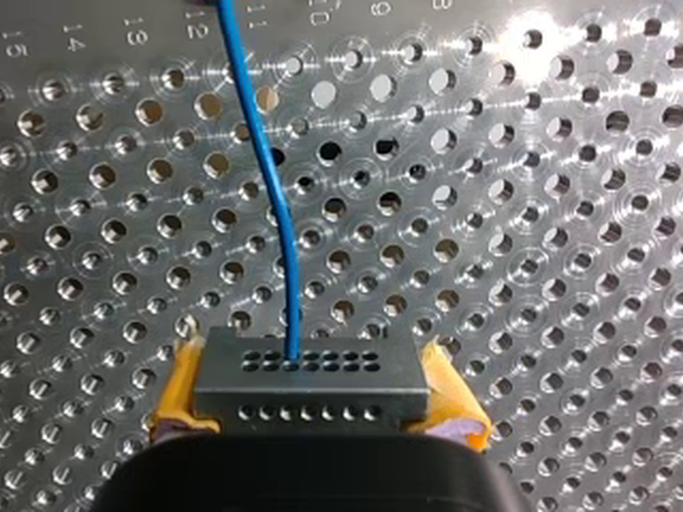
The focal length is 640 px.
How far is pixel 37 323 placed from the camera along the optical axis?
0.774 feet

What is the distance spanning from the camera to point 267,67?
216mm

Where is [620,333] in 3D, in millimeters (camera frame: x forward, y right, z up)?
(258, 108, -30)

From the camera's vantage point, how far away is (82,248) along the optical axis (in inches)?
9.00

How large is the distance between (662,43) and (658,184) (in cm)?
4.8

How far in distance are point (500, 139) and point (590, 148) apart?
3.2 cm

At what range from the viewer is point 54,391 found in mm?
245

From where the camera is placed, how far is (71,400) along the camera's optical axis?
0.247m

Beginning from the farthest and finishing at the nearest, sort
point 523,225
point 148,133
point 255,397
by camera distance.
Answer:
point 523,225 → point 148,133 → point 255,397

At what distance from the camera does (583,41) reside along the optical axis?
0.731 feet

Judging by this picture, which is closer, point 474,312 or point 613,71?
point 613,71

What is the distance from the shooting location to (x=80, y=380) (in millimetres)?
244

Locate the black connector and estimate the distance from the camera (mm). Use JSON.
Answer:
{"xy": [310, 387], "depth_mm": 116}

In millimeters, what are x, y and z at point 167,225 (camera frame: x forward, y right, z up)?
(234, -64, 11)

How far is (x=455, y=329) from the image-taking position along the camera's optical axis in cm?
25.2

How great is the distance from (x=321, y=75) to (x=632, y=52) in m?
0.105

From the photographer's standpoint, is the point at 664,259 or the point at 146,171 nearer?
the point at 146,171

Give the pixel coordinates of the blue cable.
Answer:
(267, 169)

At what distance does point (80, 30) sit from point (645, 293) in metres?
0.224
